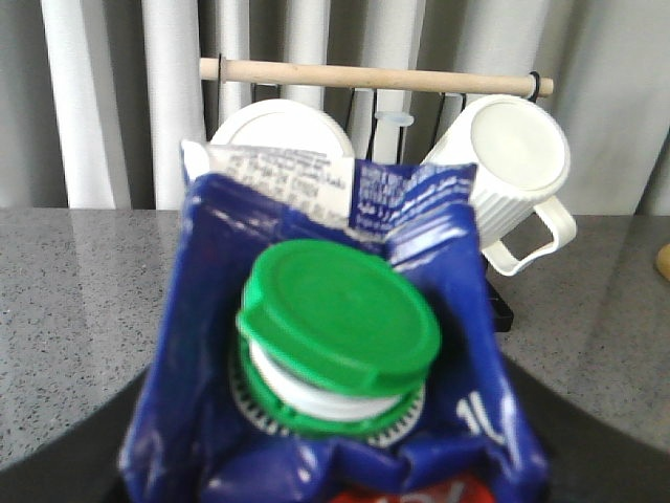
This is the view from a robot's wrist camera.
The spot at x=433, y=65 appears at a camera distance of 21.0 in.
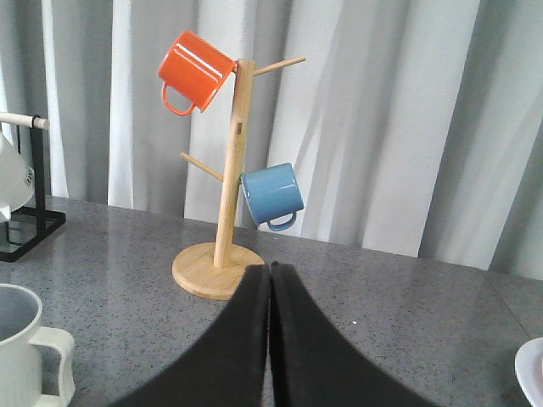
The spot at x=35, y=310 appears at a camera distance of 13.1 in.
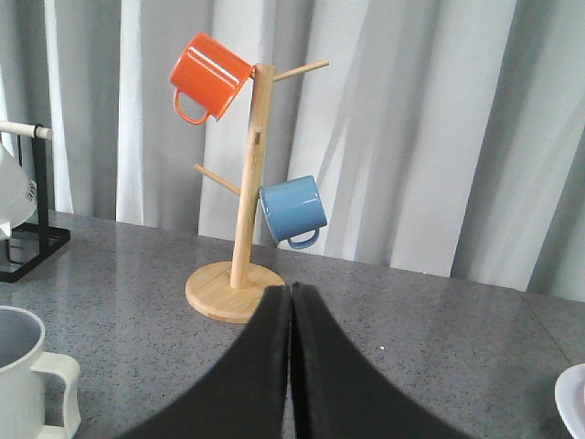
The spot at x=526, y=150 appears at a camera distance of 24.7 in.
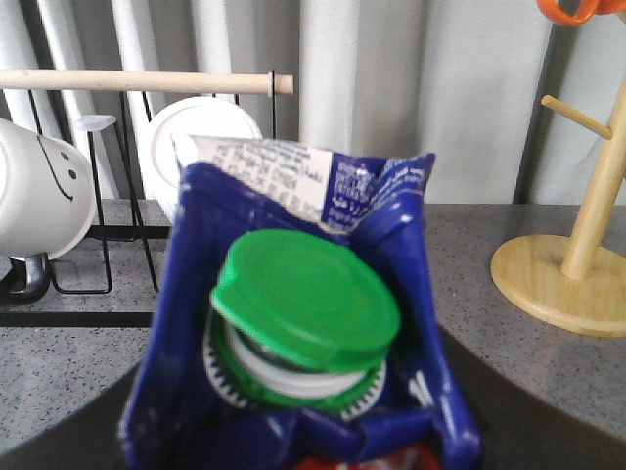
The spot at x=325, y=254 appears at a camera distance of 3.3 in.
